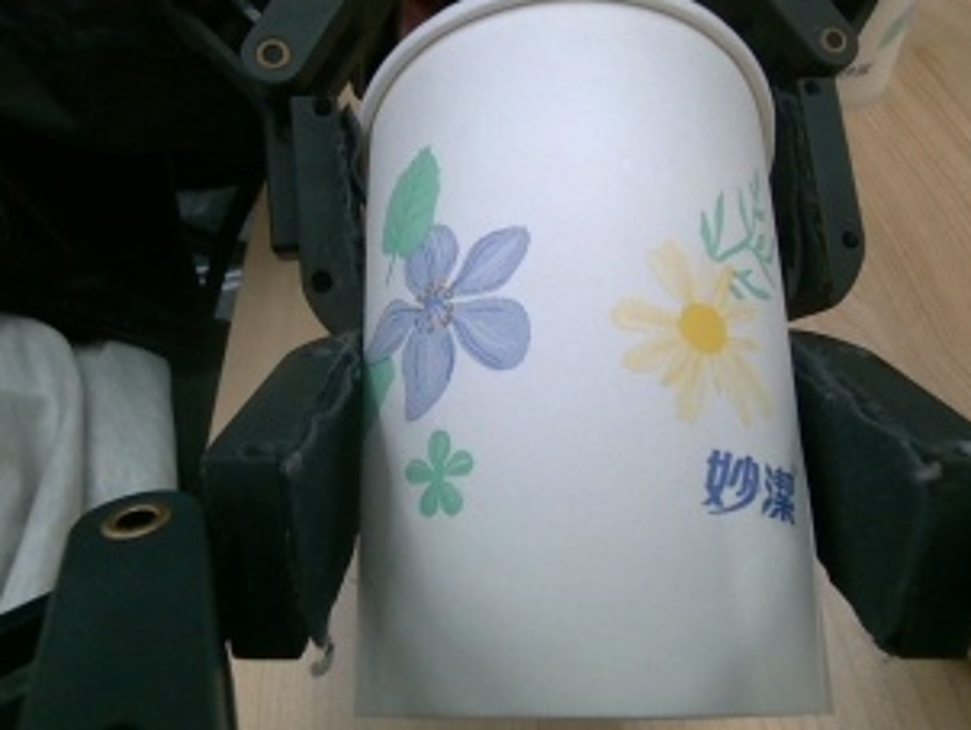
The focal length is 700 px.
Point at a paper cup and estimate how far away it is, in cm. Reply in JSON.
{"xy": [589, 583], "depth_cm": 6.4}
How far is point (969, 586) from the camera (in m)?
0.066
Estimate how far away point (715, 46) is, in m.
0.090
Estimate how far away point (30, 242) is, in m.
0.329
